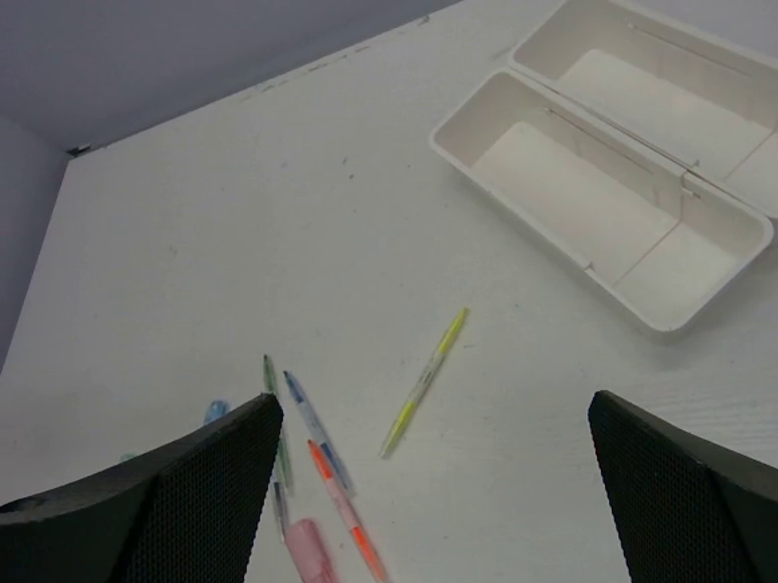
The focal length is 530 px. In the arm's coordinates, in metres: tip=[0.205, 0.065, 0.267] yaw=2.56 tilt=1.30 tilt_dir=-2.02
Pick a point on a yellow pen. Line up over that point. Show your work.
Yellow pen: pixel (424, 381)
Going straight down, the gripper lands at: (597, 484)
Error right in the picture ≈ -0.133 m
Error up in the picture ≈ 0.090 m
Picture right, in the arm's axes = (cos(yaw), sin(yaw)) = (cos(2.56), sin(2.56)) = (-0.836, 0.549)
Picture up, in the arm's axes = (-sin(yaw), cos(yaw)) = (-0.549, -0.836)
Move = error right * picture right + error up * picture up = -0.133 * (-0.836, 0.549) + 0.090 * (-0.549, -0.836) = (0.062, -0.148) m
Target = tip + move = (0.205, 0.065) + (0.062, -0.148) = (0.267, -0.083) m
Length of the move = sqrt(0.062^2 + (-0.148)^2) = 0.160 m
Lined up before the move (within 0.02 m)? 0.160 >= 0.02, so no
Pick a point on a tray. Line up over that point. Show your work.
Tray: pixel (631, 161)
Going straight down, the gripper lands at: (597, 484)
Error right in the picture ≈ 0.057 m
Error up in the picture ≈ 0.229 m
Picture right, in the arm's axes = (cos(yaw), sin(yaw)) = (cos(2.56), sin(2.56)) = (-0.836, 0.549)
Picture up, in the arm's axes = (-sin(yaw), cos(yaw)) = (-0.549, -0.836)
Move = error right * picture right + error up * picture up = 0.057 * (-0.836, 0.549) + 0.229 * (-0.549, -0.836) = (-0.173, -0.160) m
Target = tip + move = (0.205, 0.065) + (-0.173, -0.160) = (0.032, -0.095) m
Length of the move = sqrt((-0.173)^2 + (-0.160)^2) = 0.236 m
Lined up before the move (within 0.02 m)? 0.236 >= 0.02, so no
